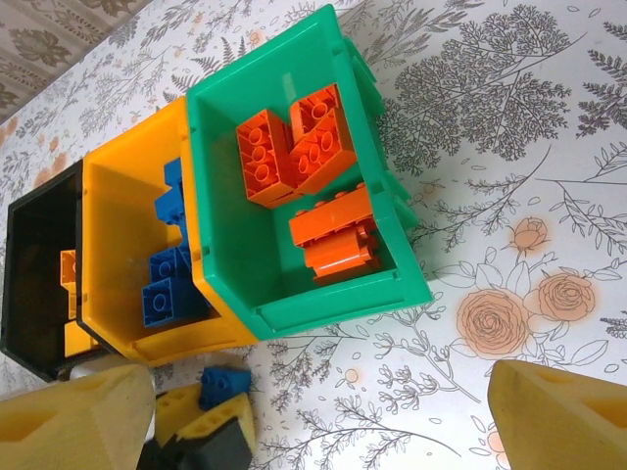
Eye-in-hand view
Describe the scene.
Three open bins, one green, one yellow and one black, sit side by side on a white surface with a floral and leaf pattern. They hold toy bricks in orange and blue. Parts of a gripper show at the bottom of the photo, near a blue brick outside the bins.

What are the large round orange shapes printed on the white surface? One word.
Flowers

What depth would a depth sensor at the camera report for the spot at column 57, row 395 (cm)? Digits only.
7.4

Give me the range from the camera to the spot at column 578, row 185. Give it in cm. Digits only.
21.7

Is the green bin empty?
No, it has several orange bricks in it.

